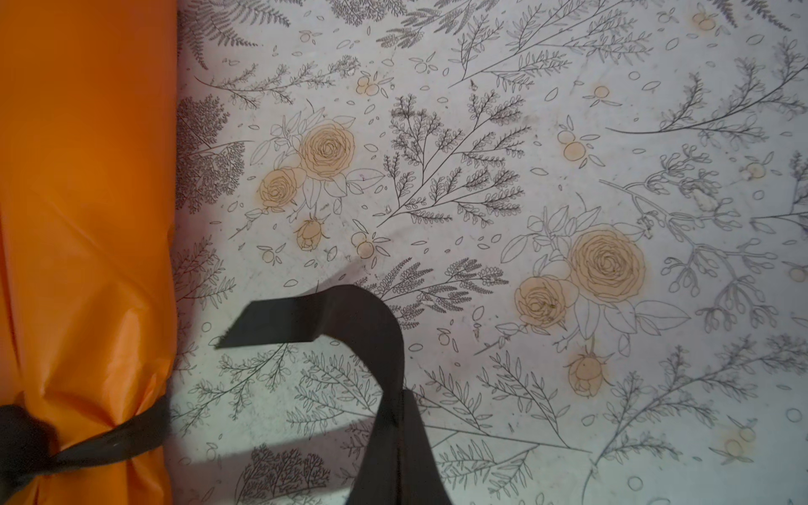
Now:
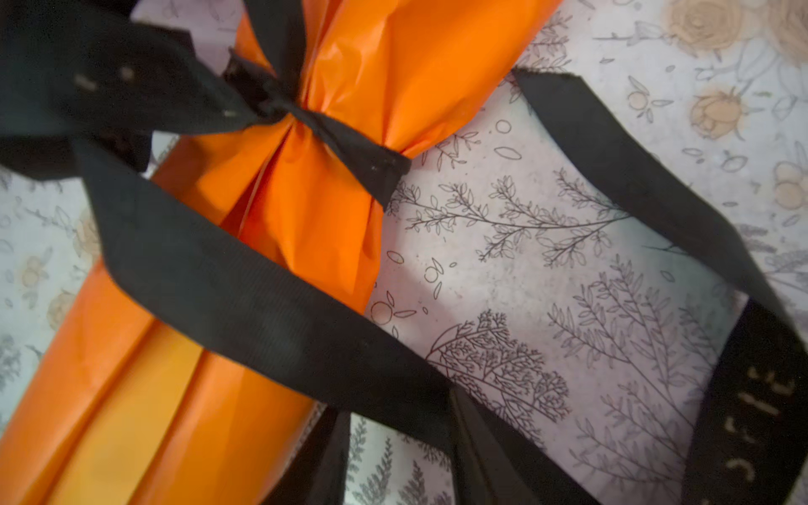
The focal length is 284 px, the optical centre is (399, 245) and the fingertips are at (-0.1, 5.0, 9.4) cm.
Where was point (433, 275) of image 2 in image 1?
[212, 454]
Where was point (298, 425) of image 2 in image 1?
out of view
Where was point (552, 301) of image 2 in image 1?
[285, 410]
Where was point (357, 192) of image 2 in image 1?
[111, 468]
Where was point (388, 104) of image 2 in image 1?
[96, 408]
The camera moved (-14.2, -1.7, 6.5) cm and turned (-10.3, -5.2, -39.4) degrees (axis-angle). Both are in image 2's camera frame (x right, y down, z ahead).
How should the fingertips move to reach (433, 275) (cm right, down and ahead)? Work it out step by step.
In image 1: (212, 454)
Lens distortion: small
With the camera's turn undone = (212, 454) rotated by (10.3, 5.2, 39.4) degrees = (194, 246)
Parallax in x = 194 - 433 = -239 px
Pixels from centre = 194 - 399 = -205 px
Depth = (focal length × move right - pixels from centre × move ahead) / parallax = (284 × (-14.2) - (-205) × 6.5) / (-239) = (-4032.8 - (-1332.5)) / (-239) = -2700.3 / (-239) = 11.3 cm
Right of the camera = (x - centre x) × depth / focal length = (433 - 399) × 11.3 / 284 = 1.4 cm
Down from the camera = (y - centre y) × depth / focal length = (275 - 245) × 11.3 / 284 = 1.2 cm
Offset = (right, down, depth) - fingertips = (1.4, 1.2, 11.3) - (-0.1, 5.0, 9.4) = (1.5, -3.8, 1.9) cm
Would closing now pinch that exact spot? no
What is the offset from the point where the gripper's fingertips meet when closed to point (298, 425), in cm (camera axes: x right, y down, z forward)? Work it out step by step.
In image 1: out of view, so can't triangulate
Estimated depth ≈ 8.5 cm
Right of the camera ≈ -3.0 cm
Down from the camera ≈ 5.0 cm
Offset = (right, down, depth) - fingertips = (-3.0, 5.0, 8.5) - (-0.1, 5.0, 9.4) = (-2.9, 0.0, -0.9) cm
Would closing now pinch that exact spot? maybe
